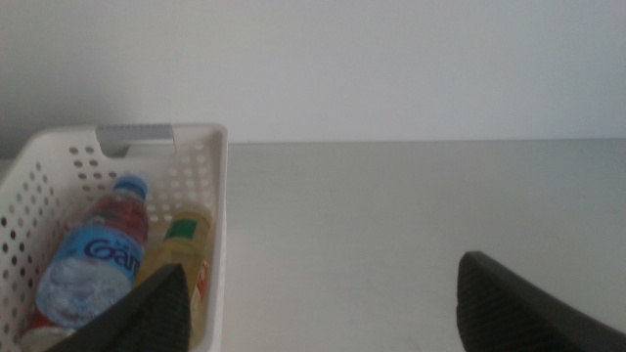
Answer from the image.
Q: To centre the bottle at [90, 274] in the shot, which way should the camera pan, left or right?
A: left
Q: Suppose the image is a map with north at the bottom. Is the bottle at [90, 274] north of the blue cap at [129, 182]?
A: yes
